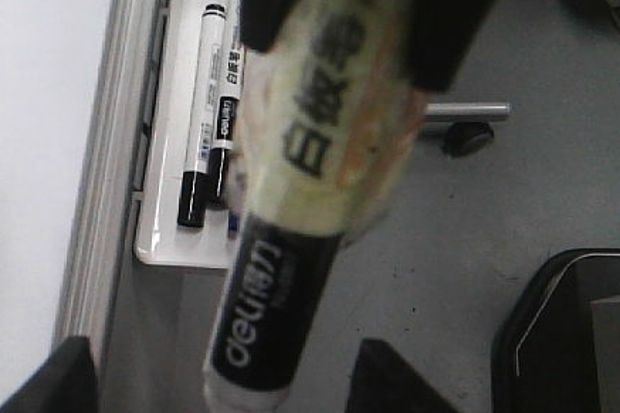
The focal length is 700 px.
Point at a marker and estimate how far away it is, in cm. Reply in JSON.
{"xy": [195, 188], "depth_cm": 40.9}
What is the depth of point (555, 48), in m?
1.106
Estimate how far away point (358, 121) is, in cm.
9.0
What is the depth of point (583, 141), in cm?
104.9
